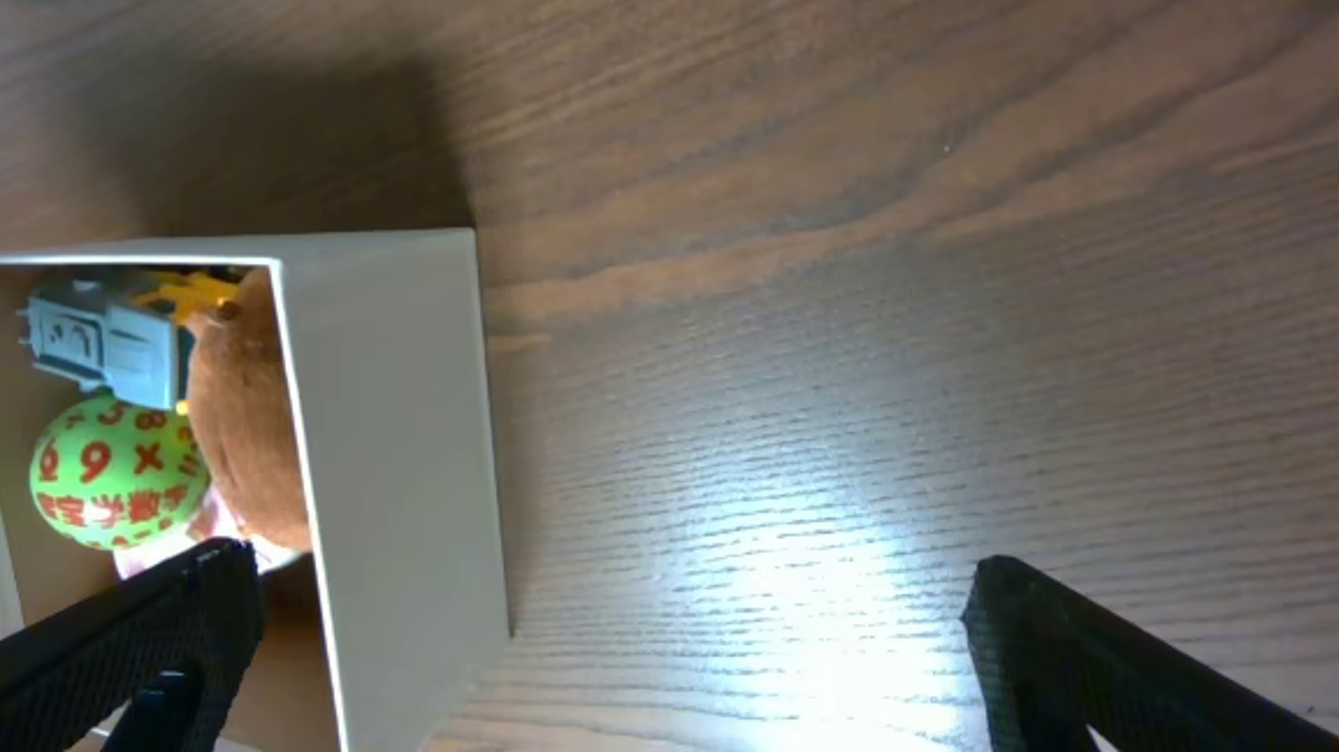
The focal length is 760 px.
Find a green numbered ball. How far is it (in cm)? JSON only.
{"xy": [117, 463], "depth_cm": 29.0}
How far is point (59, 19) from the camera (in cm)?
36.5
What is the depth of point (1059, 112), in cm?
21.9
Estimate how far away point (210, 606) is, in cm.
8.7
